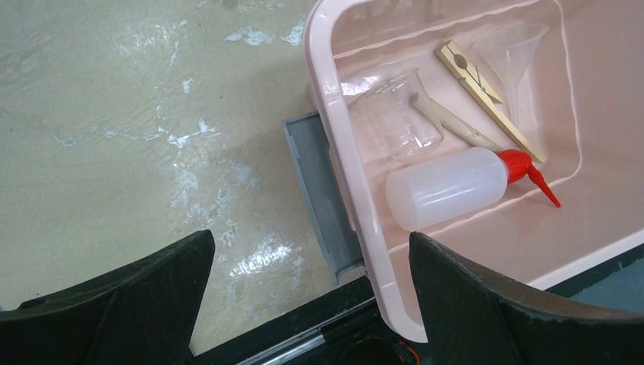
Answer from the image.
Tell me how far the end effector's fingertips are from the red cap. I need it in m.
Answer: 0.272
How far would my fingertips travel in a straight line to get to the wooden stick in m?
Answer: 0.254
What forward advance puts the fingertips level with the grey lid in m?
Answer: 0.044
Sideways, where's the wooden peg compared to the fingertips in m?
Answer: right: 0.179
How far sideways must you move the gripper to be aligned with the grey lid in m?
Answer: right: 0.001
What's the sideways correction so the jaws line up with the translucent squeeze bottle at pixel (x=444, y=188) in m?
Answer: right: 0.112
How much does the wrist need to advance for the fingertips to be even with the translucent squeeze bottle in m?
Answer: 0.110
